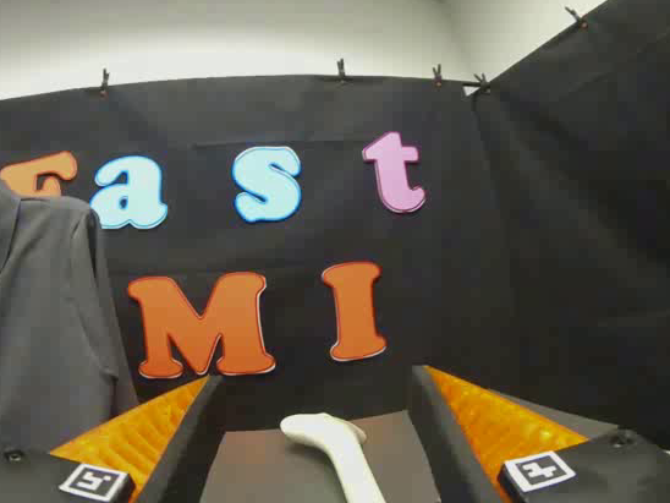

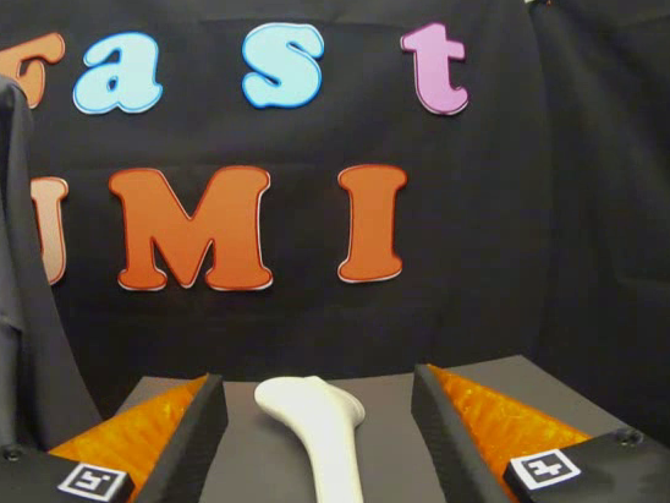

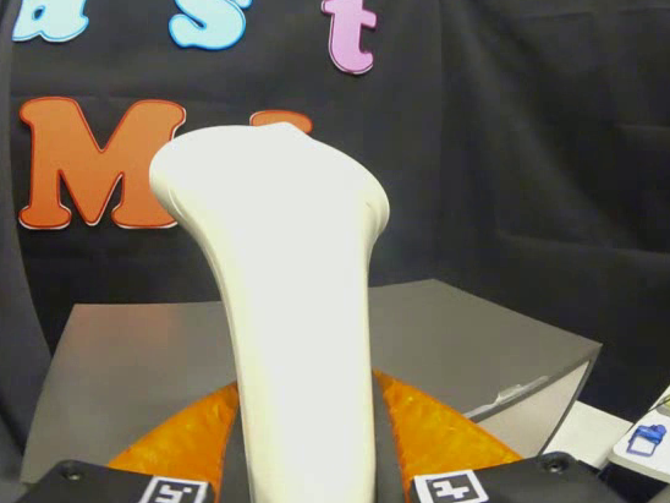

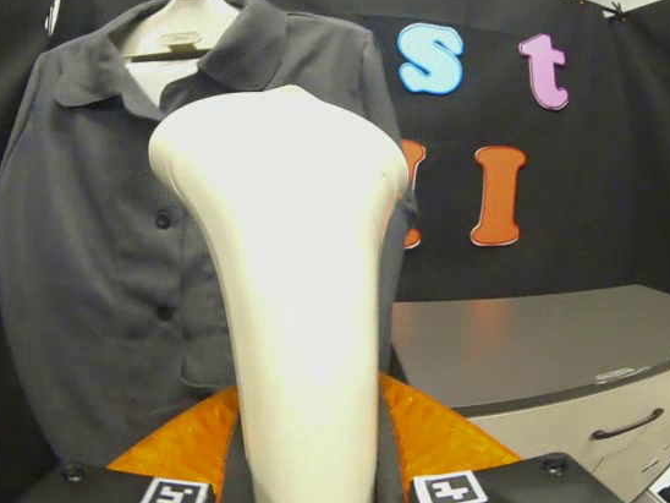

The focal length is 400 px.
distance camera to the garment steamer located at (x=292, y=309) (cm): 10.5
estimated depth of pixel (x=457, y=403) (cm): 29.8
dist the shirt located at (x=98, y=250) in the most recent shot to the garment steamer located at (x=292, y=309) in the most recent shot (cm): 31.8
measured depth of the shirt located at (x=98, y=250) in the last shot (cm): 33.9
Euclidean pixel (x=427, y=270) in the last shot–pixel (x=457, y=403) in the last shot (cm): 85.1
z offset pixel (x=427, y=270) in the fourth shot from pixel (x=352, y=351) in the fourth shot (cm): 102.2
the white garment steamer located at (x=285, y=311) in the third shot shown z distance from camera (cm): 10.8
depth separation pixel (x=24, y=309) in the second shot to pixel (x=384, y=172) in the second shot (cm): 73.2
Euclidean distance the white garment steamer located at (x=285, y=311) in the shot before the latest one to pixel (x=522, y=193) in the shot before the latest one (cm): 119.6
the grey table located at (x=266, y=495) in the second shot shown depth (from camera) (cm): 26.3
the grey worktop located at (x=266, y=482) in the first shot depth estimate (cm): 38.5
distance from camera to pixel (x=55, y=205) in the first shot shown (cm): 41.0
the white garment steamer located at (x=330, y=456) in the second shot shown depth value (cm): 29.4
